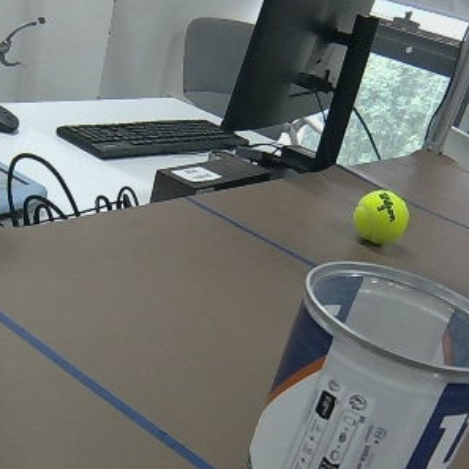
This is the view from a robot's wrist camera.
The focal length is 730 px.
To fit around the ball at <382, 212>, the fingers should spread 7 cm.
